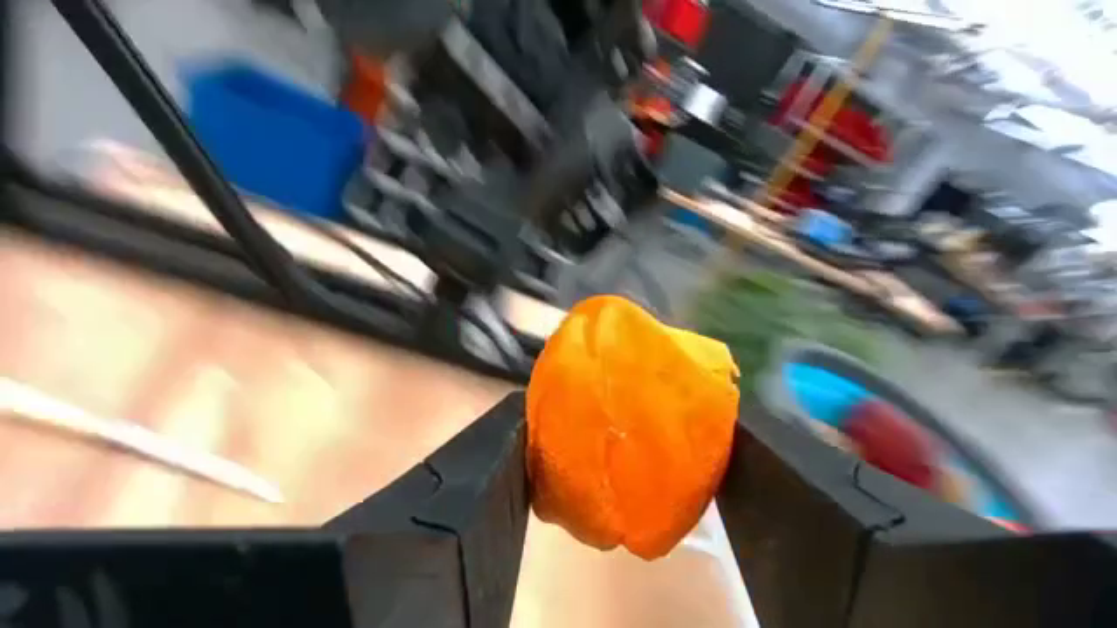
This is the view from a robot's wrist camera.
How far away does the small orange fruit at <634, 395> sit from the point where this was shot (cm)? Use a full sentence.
The range from the camera to the small orange fruit at <634, 395> is 8.6 centimeters.
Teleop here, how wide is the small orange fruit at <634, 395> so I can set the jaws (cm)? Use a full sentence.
The span of the small orange fruit at <634, 395> from edge to edge is 3.3 centimeters.
